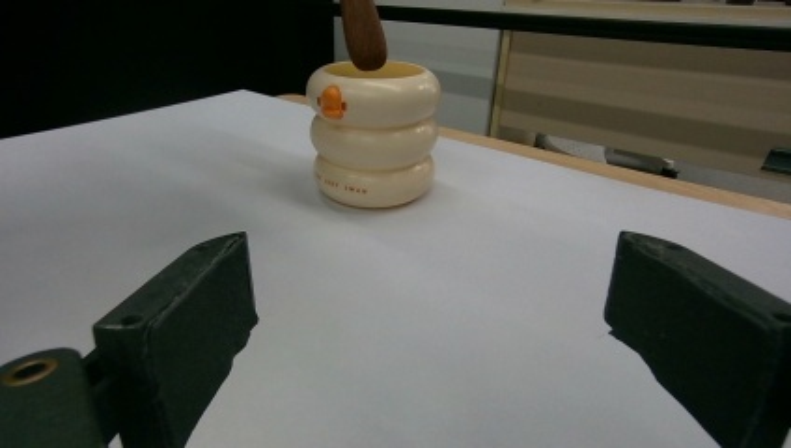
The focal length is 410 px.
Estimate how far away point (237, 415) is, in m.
0.169
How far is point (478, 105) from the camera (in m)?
1.491
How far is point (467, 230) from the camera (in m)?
0.302
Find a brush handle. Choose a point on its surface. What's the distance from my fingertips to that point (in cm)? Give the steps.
Where the fingertips would meet: pixel (426, 254), depth ≈ 11.2 cm
Brush handle: pixel (364, 32), depth ≈ 27.0 cm
Ahead = object depth - fingertip depth = 27.0 - 11.2 = 15.8 cm
Right of the fingertips ≈ -2.8 cm
Down from the fingertips ≈ -13.7 cm
Distance = √(ahead² + right² + down²) = √(15.8² + (-2.8)² + (-13.7)²) = 21.1 cm
